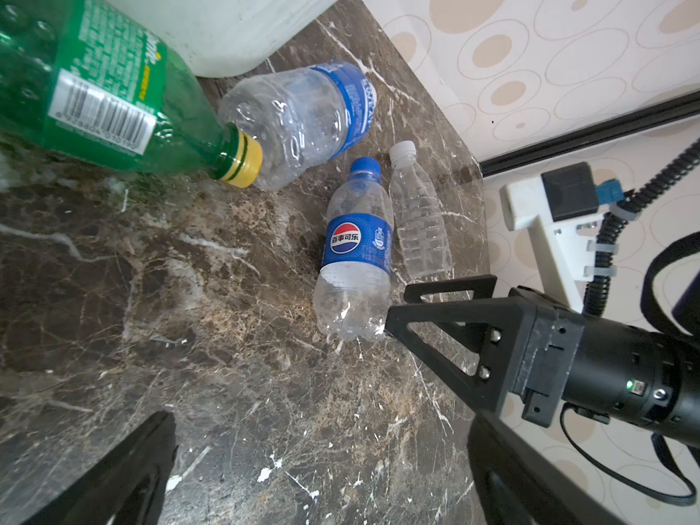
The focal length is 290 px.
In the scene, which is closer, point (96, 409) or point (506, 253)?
point (96, 409)

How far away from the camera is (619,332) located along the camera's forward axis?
0.195 meters

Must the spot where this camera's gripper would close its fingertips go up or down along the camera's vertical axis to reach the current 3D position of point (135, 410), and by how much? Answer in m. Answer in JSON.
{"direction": "down", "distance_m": 0.021}

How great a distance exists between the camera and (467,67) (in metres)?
0.543

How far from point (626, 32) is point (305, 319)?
0.638 meters

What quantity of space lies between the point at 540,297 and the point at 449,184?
0.383 meters

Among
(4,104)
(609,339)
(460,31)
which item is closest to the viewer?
(4,104)

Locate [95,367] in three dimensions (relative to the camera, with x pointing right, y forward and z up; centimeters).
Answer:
(-12.3, 12.9, -4.7)

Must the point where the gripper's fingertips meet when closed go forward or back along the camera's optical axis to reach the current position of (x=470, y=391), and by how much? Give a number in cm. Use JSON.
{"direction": "forward", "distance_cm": 8.1}

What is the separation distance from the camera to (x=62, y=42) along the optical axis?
0.089 meters

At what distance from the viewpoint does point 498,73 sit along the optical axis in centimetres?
55.6

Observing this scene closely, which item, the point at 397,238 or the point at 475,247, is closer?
the point at 397,238

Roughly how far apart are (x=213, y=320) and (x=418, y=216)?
257mm

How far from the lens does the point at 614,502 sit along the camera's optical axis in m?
0.583

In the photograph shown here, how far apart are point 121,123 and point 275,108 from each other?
7.9 centimetres

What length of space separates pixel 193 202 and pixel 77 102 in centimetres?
8.3

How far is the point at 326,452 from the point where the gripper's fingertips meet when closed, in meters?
0.177

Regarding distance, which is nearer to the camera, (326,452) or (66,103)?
(66,103)

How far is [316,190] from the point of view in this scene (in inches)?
10.60

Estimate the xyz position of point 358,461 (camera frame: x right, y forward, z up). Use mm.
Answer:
(6, 273, -172)

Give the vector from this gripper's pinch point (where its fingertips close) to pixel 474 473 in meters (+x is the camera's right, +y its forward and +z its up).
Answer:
(0.049, 0.003, -0.011)

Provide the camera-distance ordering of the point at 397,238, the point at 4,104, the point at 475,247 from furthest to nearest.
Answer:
the point at 475,247
the point at 397,238
the point at 4,104

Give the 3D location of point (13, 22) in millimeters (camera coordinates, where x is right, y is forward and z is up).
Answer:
(-105, 81, 70)

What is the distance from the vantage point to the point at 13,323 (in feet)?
0.357

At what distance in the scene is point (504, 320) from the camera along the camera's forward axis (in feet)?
0.545

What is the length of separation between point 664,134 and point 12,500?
965 millimetres

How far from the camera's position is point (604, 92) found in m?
0.600
